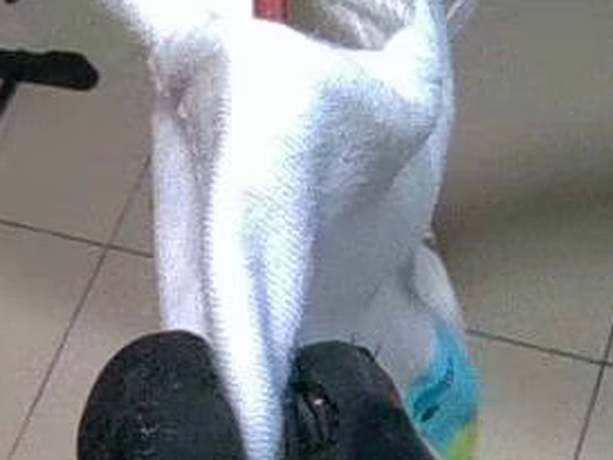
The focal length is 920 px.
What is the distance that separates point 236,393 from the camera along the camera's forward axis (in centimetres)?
7.6

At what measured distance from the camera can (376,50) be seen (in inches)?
4.47

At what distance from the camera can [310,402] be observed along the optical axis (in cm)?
7.5

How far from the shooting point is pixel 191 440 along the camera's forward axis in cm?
6.8

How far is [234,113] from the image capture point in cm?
8.7

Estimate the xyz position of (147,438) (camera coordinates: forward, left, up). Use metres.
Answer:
(0.067, 0.012, -0.016)

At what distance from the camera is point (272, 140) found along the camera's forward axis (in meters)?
0.086

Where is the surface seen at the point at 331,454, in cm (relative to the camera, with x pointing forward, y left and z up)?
(7.0, -0.2, -1.7)

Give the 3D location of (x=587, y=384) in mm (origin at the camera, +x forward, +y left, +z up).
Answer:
(867, -251, -143)

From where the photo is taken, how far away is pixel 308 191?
8.8 cm

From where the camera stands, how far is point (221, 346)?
0.078 metres

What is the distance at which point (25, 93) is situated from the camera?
46.56 inches
